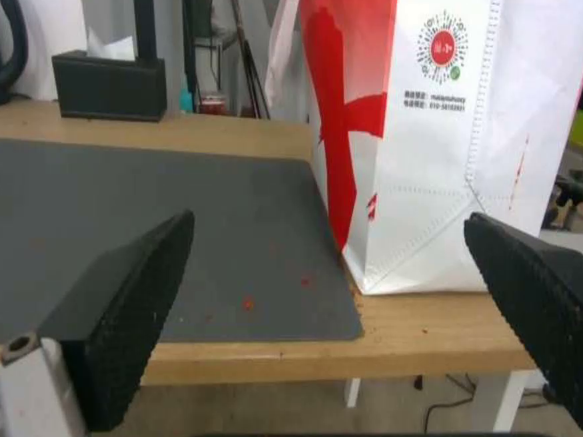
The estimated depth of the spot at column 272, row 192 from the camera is 51.5 cm.
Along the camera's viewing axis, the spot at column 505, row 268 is 9.6 cm out.
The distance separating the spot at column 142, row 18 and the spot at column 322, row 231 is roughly 70.6 cm.
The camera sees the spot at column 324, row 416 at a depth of 118.1 cm.
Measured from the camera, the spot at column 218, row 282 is 33.6 cm away.
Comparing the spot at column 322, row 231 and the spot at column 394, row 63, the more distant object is the spot at column 322, row 231.
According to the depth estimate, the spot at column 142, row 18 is 83.7 cm from the camera.
